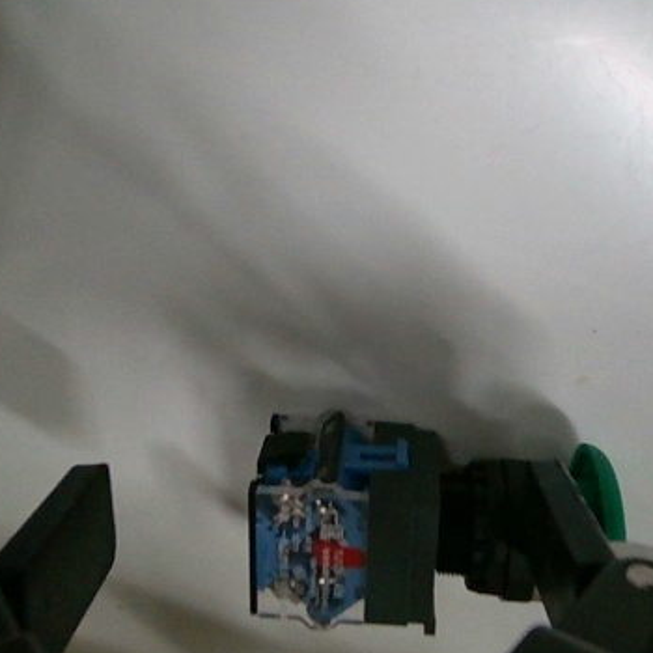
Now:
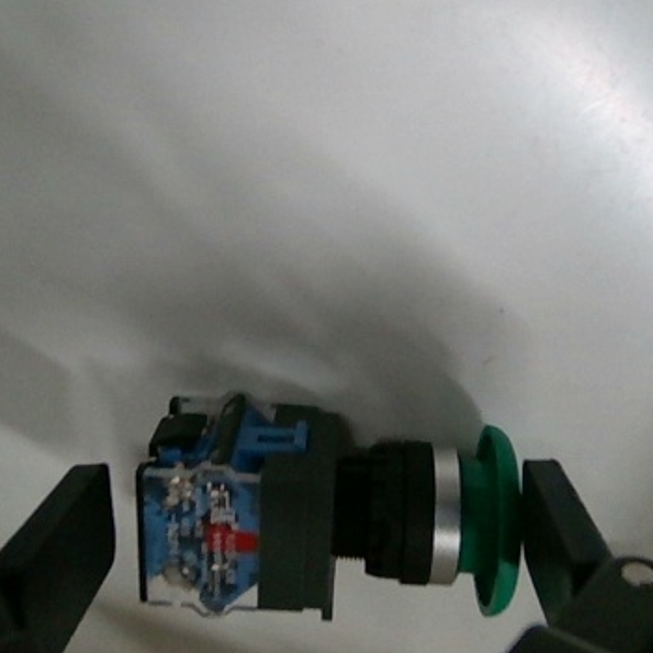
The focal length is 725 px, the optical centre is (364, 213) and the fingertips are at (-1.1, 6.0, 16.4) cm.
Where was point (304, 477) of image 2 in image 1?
[410, 494]
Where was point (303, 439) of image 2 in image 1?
[405, 457]
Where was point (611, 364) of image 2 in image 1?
out of view
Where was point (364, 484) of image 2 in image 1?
[468, 501]
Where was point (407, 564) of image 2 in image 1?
[512, 581]
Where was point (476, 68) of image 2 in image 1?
[570, 94]
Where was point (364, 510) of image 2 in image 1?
[468, 527]
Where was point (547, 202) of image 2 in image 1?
[641, 225]
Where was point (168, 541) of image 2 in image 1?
[278, 557]
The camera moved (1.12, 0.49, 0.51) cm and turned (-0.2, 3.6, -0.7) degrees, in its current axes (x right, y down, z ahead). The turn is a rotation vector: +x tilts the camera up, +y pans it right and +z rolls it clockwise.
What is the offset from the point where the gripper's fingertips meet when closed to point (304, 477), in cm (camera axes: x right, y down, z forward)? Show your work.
Match in image 1: (410, 494)
Lens distortion: small
With the camera's turn undone = (410, 494) rotated by (0.2, -3.6, 0.7) degrees = (361, 491)
Disparity in x = 361 - 304 = 57 px
Pixels from centre = 361 - 364 = -3 px
Depth = (focal length * move right - pixels from centre * move ahead) / disparity = (725 * 1.12 - (-3) * 0.51) / 57 = (812 - (-1.53)) / 57 = 813.53 / 57 = 14.3 cm
Right of the camera = (x - centre x) * depth / focal length = (304 - 364) * 14.3 / 725 = -1.2 cm
Down from the camera = (y - centre y) * depth / focal length = (477 - 213) * 14.3 / 725 = 5.2 cm
Offset = (right, down, depth) - fingertips = (-1.2, 5.2, 14.3) - (-1.1, 6.0, 16.4) = (-0.1, -0.8, -2.1) cm
Between the fingers? yes
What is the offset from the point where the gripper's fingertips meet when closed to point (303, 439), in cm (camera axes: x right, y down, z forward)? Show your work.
Match in image 1: (405, 457)
Lens distortion: small
With the camera's turn undone = (405, 457) rotated by (0.2, -3.6, 0.7) degrees = (356, 454)
Disparity in x = 356 - 303 = 53 px
Pixels from centre = 356 - 364 = -8 px
Depth = (focal length * move right - pixels from centre * move ahead) / disparity = (725 * 1.12 - (-8) * 0.51) / 53 = (812 - (-4.08)) / 53 = 816.08 / 53 = 15.4 cm
Right of the camera = (x - centre x) * depth / focal length = (303 - 364) * 15.4 / 725 = -1.3 cm
Down from the camera = (y - centre y) * depth / focal length = (439 - 213) * 15.4 / 725 = 4.8 cm
Offset = (right, down, depth) - fingertips = (-1.3, 4.8, 15.4) - (-1.1, 6.0, 16.4) = (-0.2, -1.2, -1.0) cm
Between the fingers? maybe
